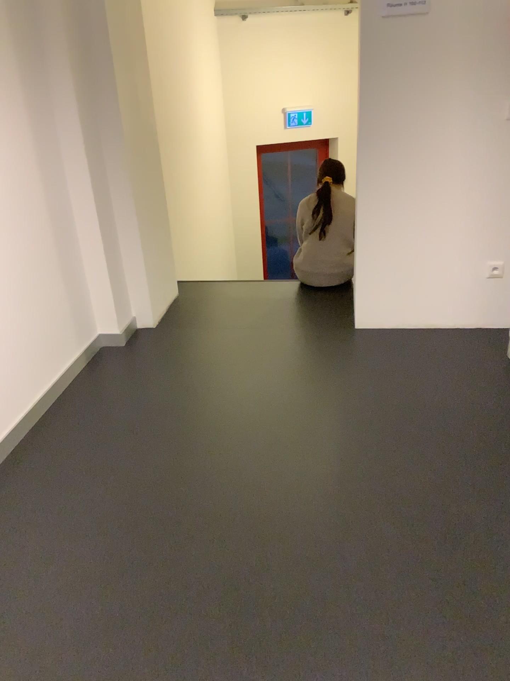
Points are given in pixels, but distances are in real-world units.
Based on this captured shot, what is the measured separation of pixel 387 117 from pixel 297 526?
6.60 feet

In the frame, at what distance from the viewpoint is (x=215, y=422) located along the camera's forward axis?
8.16 feet

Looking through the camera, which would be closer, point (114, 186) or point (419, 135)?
point (419, 135)

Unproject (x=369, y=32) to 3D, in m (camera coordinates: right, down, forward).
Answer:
(0.54, -1.41, 2.65)

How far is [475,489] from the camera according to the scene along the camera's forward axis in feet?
6.59

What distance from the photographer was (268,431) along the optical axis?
94.9 inches

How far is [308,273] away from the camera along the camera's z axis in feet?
12.9

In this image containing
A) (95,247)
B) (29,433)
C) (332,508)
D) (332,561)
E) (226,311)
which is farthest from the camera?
(226,311)

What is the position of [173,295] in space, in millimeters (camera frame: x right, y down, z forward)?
(-557, -259, 3877)

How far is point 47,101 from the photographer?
2678 mm

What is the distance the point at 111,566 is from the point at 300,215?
2.73 m

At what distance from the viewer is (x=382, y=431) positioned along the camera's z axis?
92.8 inches

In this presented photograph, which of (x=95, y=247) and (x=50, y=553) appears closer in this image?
(x=50, y=553)

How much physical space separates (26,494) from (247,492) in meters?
0.83

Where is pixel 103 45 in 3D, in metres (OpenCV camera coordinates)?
(-0.77, -1.48, 2.90)

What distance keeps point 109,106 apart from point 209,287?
148cm

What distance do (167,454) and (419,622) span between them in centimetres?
114

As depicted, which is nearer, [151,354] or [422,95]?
[422,95]

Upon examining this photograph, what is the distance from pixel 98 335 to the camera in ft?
10.6

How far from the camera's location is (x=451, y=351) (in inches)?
117

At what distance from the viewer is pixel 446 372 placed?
2766mm

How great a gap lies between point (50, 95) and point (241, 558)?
2256 mm

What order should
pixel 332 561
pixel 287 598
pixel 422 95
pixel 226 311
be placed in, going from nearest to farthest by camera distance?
pixel 287 598
pixel 332 561
pixel 422 95
pixel 226 311
